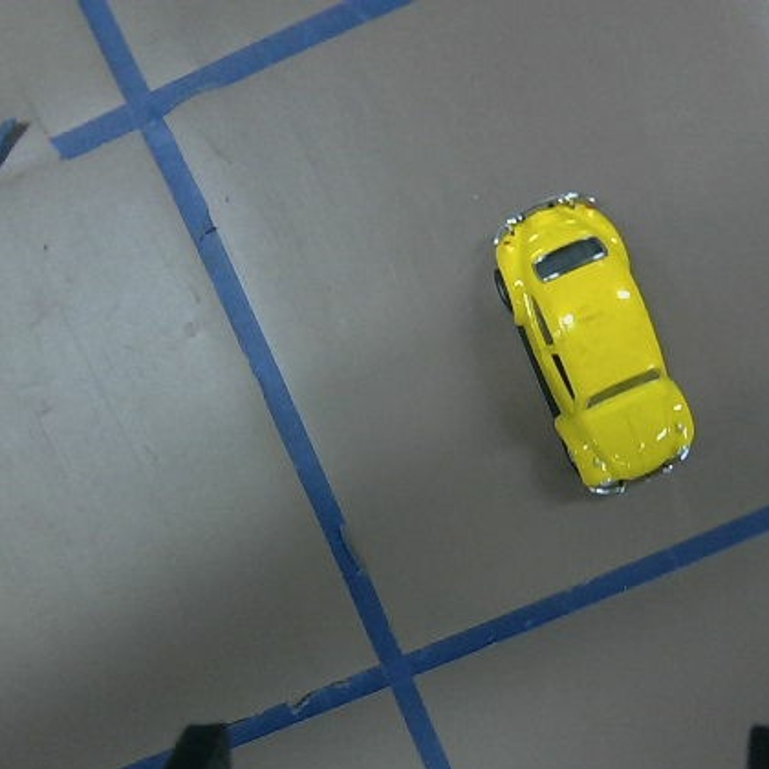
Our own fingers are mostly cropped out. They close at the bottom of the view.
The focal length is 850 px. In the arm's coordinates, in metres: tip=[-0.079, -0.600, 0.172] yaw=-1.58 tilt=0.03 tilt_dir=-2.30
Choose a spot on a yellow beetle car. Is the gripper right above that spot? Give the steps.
Yellow beetle car: pixel (566, 284)
Where the gripper would land: (435, 528)
Error right in the picture ≈ 0.046 m
Error up in the picture ≈ 0.094 m
Picture right, in the arm's axes = (cos(yaw), sin(yaw)) = (cos(-1.58), sin(-1.58)) = (-0.009, -1.000)
Picture up, in the arm's axes = (-sin(yaw), cos(yaw)) = (1.000, -0.009)
Move = error right × picture right + error up × picture up = 0.046 × (-0.009, -1.000) + 0.094 × (1.000, -0.009) = (0.094, -0.047) m
Target = tip + move = (-0.079, -0.600) + (0.094, -0.047) = (0.015, -0.647) m
Distance to move = √(0.094² + (-0.047)²) = 0.105 m
Lined up (within 0.02 m)? 0.105 ≥ 0.02, so no
